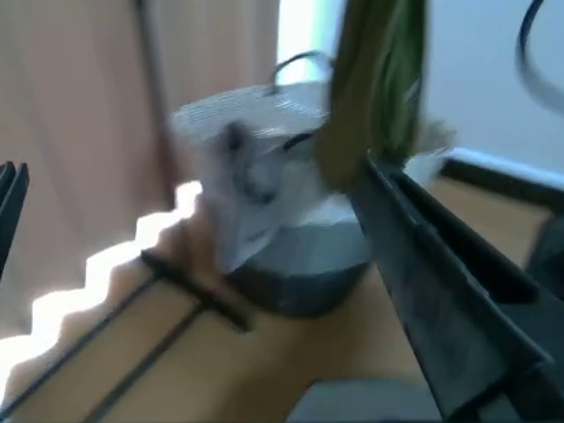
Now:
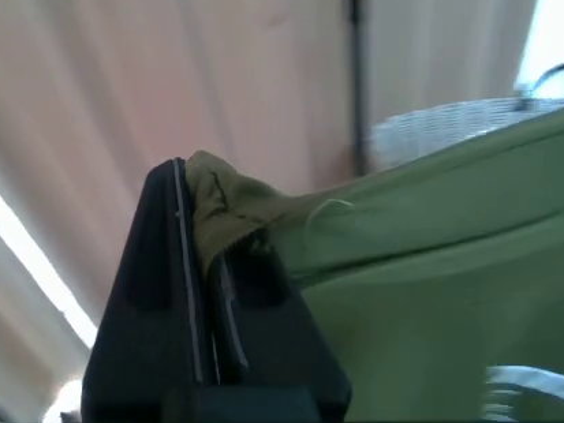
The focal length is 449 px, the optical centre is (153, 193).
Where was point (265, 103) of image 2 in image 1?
[72, 91]
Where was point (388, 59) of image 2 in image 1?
[175, 56]
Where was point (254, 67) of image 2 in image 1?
[58, 55]
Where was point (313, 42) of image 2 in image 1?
[109, 36]
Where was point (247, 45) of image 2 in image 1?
[49, 33]
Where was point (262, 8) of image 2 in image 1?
out of view
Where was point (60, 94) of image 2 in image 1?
out of view
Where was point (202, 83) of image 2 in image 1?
[8, 68]
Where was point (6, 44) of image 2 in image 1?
out of view
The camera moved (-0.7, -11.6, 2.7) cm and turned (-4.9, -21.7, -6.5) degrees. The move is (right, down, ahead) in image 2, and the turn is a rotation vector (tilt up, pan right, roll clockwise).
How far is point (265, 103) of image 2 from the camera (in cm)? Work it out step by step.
Same point in image 1: (72, 91)
Lens distortion: small
Without the rotation = (72, 91) rotated by (4.9, 21.7, 6.5) degrees = (259, 49)
Shift in y = 49 - 103 = -54 px
Pixels from centre = 49 - 193 = -144 px
Depth = (focal length * move down - pixels from centre * move ahead) / shift = (449 * (-11.6) - (-144) * 2.7) / (-54) = (-5208.4 - (-388.8)) / (-54) = -4819.6 / (-54) = 89.3 cm
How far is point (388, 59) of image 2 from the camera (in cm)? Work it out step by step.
Same point in image 1: (175, 56)
Lens distortion: small
Without the rotation = (175, 56) rotated by (4.9, 21.7, 6.5) degrees = (382, 10)
Shift in y = 10 - 59 = -49 px
Pixels from centre = 10 - 193 = -183 px
Depth = (focal length * move down - pixels from centre * move ahead) / shift = (449 * (-11.6) - (-183) * 2.7) / (-49) = (-5208.4 - (-494.1)) / (-49) = -4714.3 / (-49) = 96.2 cm
